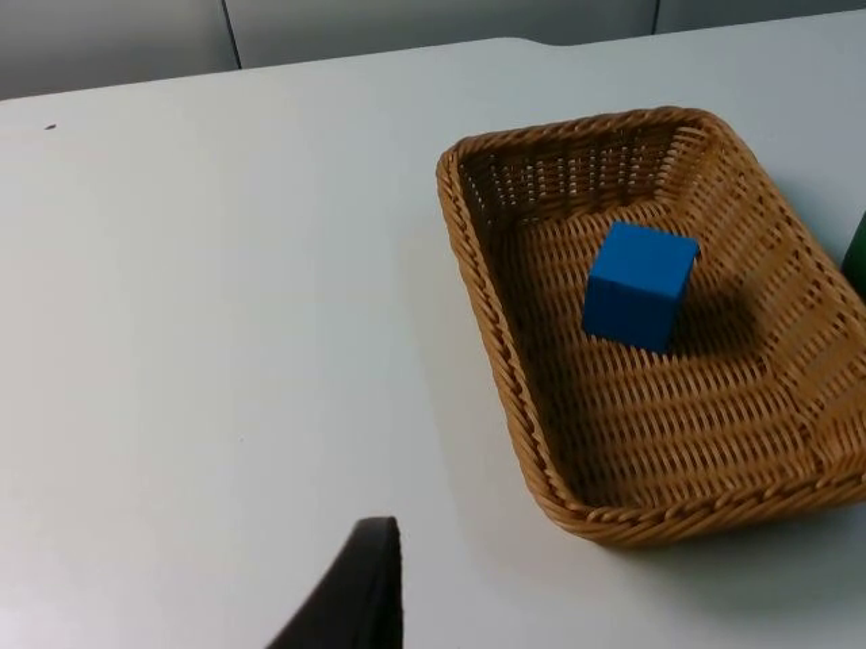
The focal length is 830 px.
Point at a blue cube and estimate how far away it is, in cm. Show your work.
Position in the image: (639, 276)
Endpoints: (621, 341), (652, 230)
Size in pixels = sqrt((652 - 621)^2 + (341 - 230)^2) = 115 px
True size ≈ 6.8 cm
Depth = focal length * true size / size in pixels = 830 * 6.8 / 115 = 49.1 cm
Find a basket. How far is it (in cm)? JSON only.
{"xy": [735, 429], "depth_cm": 46.6}
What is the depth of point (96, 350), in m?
0.548
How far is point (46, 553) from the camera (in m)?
0.452
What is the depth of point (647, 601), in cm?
41.3
